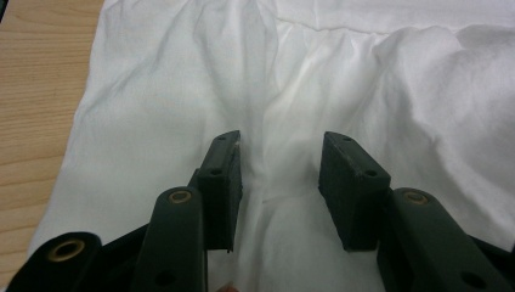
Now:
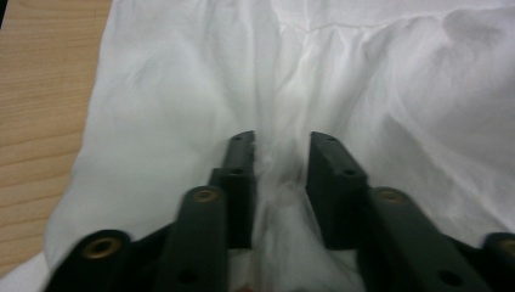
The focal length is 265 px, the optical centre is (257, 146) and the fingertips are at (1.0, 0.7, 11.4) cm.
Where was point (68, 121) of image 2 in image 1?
[58, 142]
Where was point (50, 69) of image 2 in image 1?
[42, 86]
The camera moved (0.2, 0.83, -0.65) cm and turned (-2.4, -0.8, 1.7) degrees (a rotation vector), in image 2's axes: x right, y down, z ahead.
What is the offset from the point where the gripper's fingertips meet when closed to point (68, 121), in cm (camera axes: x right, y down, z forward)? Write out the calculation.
Same point in image 1: (58, 142)
Lens distortion: small
With the camera's turn undone = (58, 142) rotated by (2.4, 0.8, -1.7) degrees = (63, 137)
Parallax in y = 137 − 121 = 16 px
Pixels from centre = 137 − 146 = -9 px
Depth = (focal length × move down − pixels from centre × move ahead) ÷ parallax = (265 × 0.83 − (-9) × (-0.65)) ÷ 16 = (219.95 − 5.85) ÷ 16 = 214.1 ÷ 16 = 13.4 cm
Right of the camera = (x − centre x) × depth ÷ focal length = (68 − 257) × 13.4 ÷ 265 = -9.6 cm
Down from the camera = (y − centre y) × depth ÷ focal length = (121 − 146) × 13.4 ÷ 265 = -1.3 cm
Offset = (right, down, depth) − fingertips = (-9.6, -1.3, 13.4) − (1.0, 0.7, 11.4) = (-10.6, -2.0, 2.0) cm
Between the fingers? no
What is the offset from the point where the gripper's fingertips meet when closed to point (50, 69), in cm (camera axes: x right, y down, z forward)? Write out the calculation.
Same point in image 1: (42, 86)
Lens distortion: small
With the camera's turn undone = (42, 86) rotated by (2.4, 0.8, -1.7) degrees = (44, 81)
Parallax in y = 81 − 69 = 12 px
Pixels from centre = 81 − 146 = -65 px
Depth = (focal length × move down − pixels from centre × move ahead) ÷ parallax = (265 × 0.83 − (-65) × (-0.65)) ÷ 12 = (219.95 − 42.25) ÷ 12 = 177.7 ÷ 12 = 14.8 cm
Right of the camera = (x − centre x) × depth ÷ focal length = (50 − 257) × 14.8 ÷ 265 = -11.6 cm
Down from the camera = (y − centre y) × depth ÷ focal length = (69 − 146) × 14.8 ÷ 265 = -4.3 cm
Offset = (right, down, depth) − fingertips = (-11.6, -4.3, 14.8) − (1.0, 0.7, 11.4) = (-12.6, -5.0, 3.4) cm
Between the fingers? no
